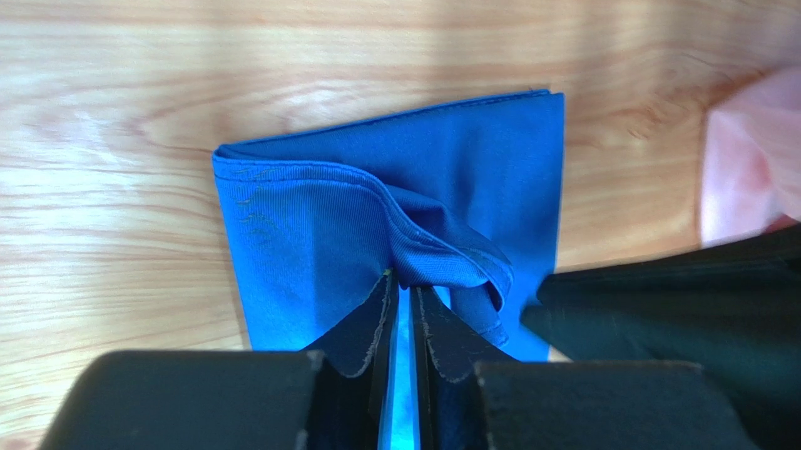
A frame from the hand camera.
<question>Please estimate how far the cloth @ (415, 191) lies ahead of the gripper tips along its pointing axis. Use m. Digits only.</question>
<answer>0.029</answer>
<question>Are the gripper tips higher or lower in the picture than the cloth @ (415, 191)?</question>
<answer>lower</answer>
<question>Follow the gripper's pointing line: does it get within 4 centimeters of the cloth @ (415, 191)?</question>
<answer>yes</answer>
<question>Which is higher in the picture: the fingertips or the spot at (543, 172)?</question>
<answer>the spot at (543, 172)</answer>
